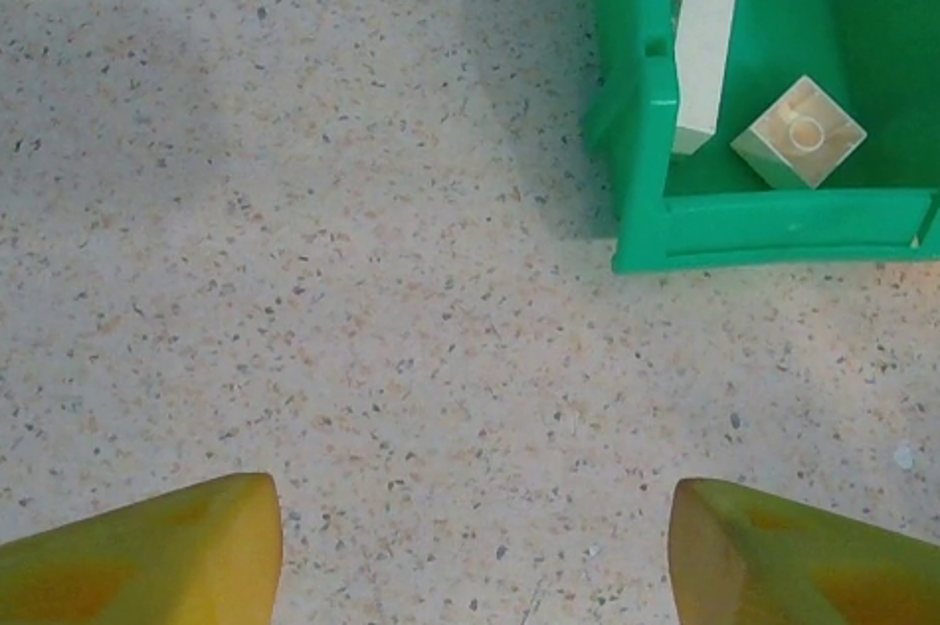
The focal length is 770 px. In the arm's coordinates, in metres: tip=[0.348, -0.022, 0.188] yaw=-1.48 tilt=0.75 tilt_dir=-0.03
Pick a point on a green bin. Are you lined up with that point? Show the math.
Green bin: pixel (891, 4)
Going straight down, the gripper lands at: (422, 472)
Gap right in the picture ≈ 0.168 m
Gap up in the picture ≈ 0.165 m
Picture right, in the arm's axes = (cos(yaw), sin(yaw)) = (cos(-1.48), sin(-1.48)) = (0.091, -0.996)
Picture up, in the arm's axes = (-sin(yaw), cos(yaw)) = (0.996, 0.091)
Move = gap right × picture right + gap up × picture up = 0.168 × (0.091, -0.996) + 0.165 × (0.996, 0.091) = (0.180, -0.152) m
Target = tip + move = (0.348, -0.022) + (0.180, -0.152) = (0.528, -0.174) m
Distance to move = √(0.180² + (-0.152)²) = 0.236 m
Lined up (within 0.02 m)? 0.236 ≥ 0.02, so no
